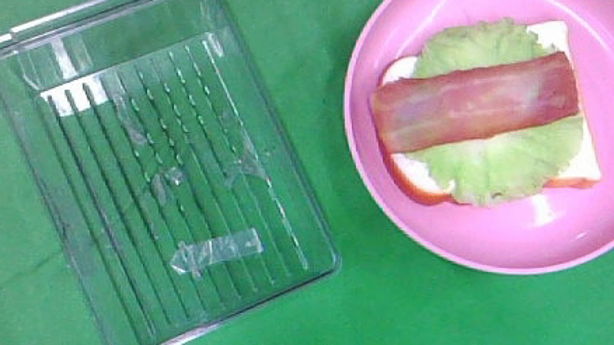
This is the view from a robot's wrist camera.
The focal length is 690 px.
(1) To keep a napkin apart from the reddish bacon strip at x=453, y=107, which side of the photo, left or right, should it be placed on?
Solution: Left.
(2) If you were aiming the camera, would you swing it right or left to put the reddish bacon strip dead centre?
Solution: Right.
